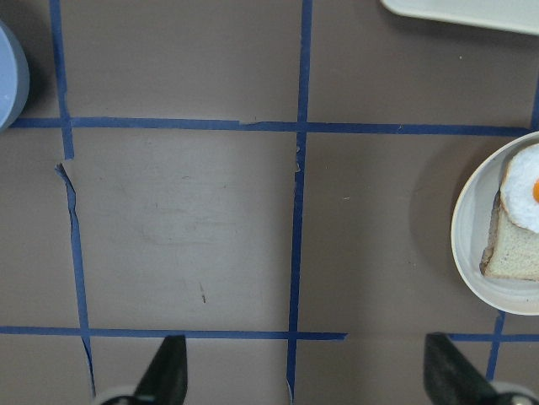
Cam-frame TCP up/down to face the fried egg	Up
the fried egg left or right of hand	Right
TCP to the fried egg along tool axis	0.24 m
